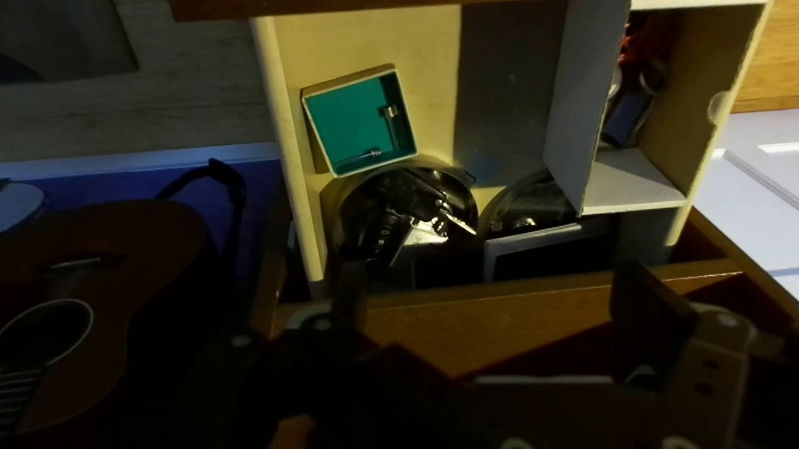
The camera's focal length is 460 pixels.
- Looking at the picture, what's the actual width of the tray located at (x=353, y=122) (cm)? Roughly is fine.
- The tray located at (x=353, y=122): about 7 cm.
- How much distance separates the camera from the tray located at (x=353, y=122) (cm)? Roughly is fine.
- I'd estimate 35 cm.
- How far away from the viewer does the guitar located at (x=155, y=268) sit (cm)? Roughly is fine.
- Around 71 cm.
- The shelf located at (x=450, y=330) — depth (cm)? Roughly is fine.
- Close to 34 cm.
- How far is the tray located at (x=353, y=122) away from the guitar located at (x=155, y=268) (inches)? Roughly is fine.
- I'd say 20 in.
